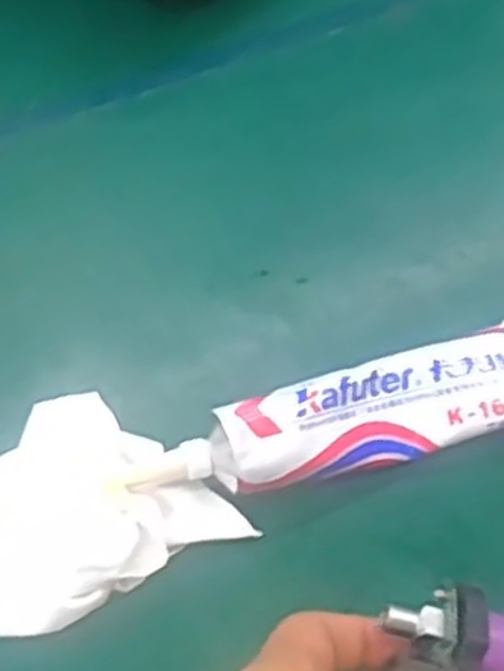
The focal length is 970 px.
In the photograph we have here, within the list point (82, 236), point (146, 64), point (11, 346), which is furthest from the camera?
point (146, 64)

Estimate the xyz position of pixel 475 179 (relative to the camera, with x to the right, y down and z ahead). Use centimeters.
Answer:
(10.2, -7.1, 45.8)

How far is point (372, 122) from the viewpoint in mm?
478

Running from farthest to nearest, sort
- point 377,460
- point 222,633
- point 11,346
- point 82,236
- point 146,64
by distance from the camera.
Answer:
point 146,64, point 82,236, point 11,346, point 377,460, point 222,633

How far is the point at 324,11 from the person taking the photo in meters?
0.525

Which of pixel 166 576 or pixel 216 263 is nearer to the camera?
pixel 166 576

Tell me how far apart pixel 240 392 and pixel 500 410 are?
97 millimetres

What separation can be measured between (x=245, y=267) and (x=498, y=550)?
0.524 ft

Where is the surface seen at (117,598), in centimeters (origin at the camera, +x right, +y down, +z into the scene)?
(-4.7, 9.2, 33.0)

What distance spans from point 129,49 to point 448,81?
0.165 m

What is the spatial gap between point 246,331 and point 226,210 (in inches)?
2.81

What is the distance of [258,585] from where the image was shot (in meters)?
0.333

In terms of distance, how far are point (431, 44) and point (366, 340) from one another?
7.46 inches

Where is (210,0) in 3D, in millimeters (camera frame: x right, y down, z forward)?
(-24, -183, 541)

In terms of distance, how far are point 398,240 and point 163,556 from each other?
7.37 inches

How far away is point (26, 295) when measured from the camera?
41.5 centimetres

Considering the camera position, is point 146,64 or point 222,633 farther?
point 146,64

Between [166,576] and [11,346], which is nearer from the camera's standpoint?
[166,576]

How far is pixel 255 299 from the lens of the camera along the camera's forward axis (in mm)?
415

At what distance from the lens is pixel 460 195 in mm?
453

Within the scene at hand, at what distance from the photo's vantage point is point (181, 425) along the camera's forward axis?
366 mm

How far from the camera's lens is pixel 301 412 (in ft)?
1.137

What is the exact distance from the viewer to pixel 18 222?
441 mm
